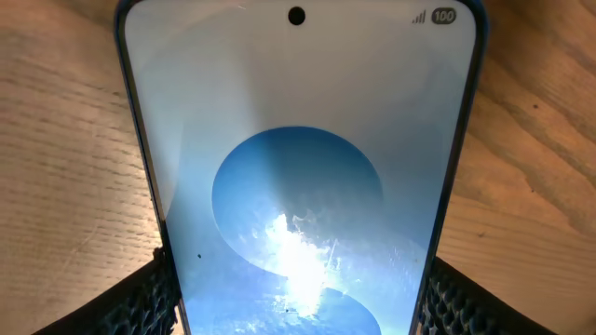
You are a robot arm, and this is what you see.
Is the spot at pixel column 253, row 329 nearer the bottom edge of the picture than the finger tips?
yes
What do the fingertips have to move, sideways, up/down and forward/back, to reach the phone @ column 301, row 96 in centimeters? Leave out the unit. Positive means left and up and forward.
-0.1, 5.7, -0.5
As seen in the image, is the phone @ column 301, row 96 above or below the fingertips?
above
